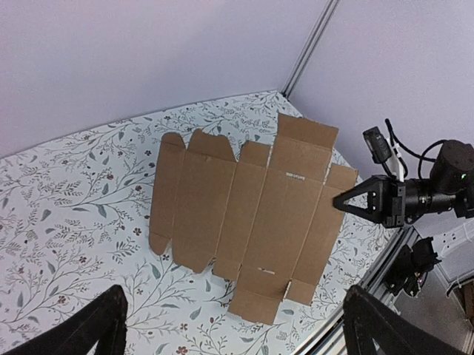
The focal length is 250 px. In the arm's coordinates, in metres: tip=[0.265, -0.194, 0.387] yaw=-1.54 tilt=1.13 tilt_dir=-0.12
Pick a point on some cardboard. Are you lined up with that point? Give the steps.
Cardboard: pixel (261, 214)
Going straight down, the gripper lands at: (167, 331)
Error right in the picture ≈ 0.113 m
Error up in the picture ≈ 0.178 m
Picture right, in the arm's axes = (cos(yaw), sin(yaw)) = (cos(-1.54), sin(-1.54)) = (0.031, -1.000)
Picture up, in the arm's axes = (-sin(yaw), cos(yaw)) = (1.000, 0.031)
Move = error right * picture right + error up * picture up = 0.113 * (0.031, -1.000) + 0.178 * (1.000, 0.031) = (0.182, -0.107) m
Goal = tip + move = (0.265, -0.194) + (0.182, -0.107) = (0.447, -0.301) m
Distance to move = sqrt(0.182^2 + (-0.107)^2) = 0.211 m
Lined up (within 0.02 m)? 0.211 >= 0.02, so no
